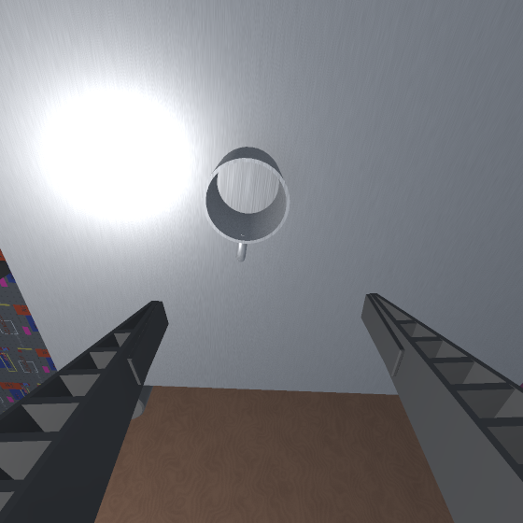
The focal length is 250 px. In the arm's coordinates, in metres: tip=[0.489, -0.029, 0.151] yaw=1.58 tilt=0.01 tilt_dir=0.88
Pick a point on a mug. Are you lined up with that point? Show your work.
Mug: pixel (246, 198)
Going straight down, the gripper lands at: (258, 194)
Gap right in the picture: about -0.014 m
Gap up in the picture: about -0.004 m
Picture right, in the arm's axes = (cos(yaw), sin(yaw)) = (cos(1.58), sin(1.58)) = (-0.009, 1.000)
Picture up, in the arm's axes = (-sin(yaw), cos(yaw)) = (-1.000, -0.009)
Move = gap right * picture right + gap up * picture up = -0.014 * (-0.009, 1.000) + (-0.004) * (-1.000, -0.009) = (0.004, -0.014) m
Target = tip + move = (0.489, -0.029) + (0.004, -0.014) = (0.493, -0.043) m
Distance to move = sqrt(0.004^2 + (-0.014)^2) = 0.015 m
Lined up (within 0.02 m)? 0.015 < 0.02, so yes
